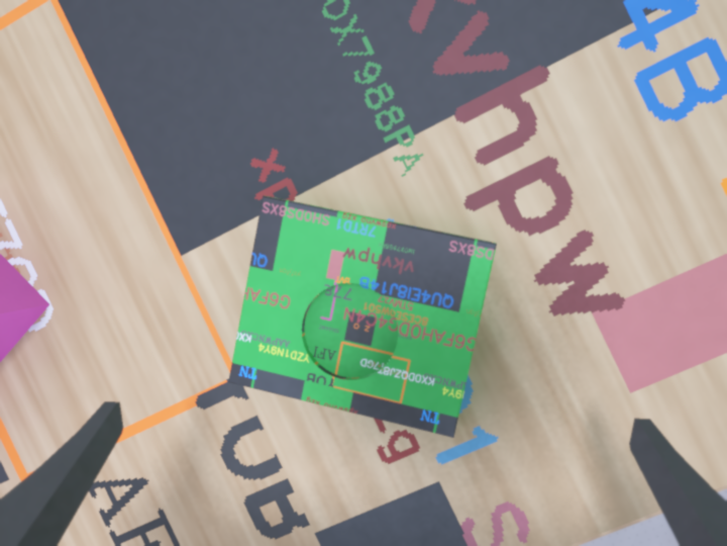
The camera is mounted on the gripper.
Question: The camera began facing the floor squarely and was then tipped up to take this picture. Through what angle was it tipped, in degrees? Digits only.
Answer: 10

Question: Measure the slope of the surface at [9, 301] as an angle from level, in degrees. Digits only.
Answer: 90

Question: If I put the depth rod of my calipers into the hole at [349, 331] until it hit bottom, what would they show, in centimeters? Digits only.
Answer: 0.3

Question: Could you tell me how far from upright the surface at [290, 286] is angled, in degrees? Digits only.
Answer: 90

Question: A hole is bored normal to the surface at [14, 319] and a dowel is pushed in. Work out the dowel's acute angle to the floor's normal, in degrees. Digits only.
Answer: 90

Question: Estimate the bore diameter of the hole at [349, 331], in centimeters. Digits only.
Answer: 2.8

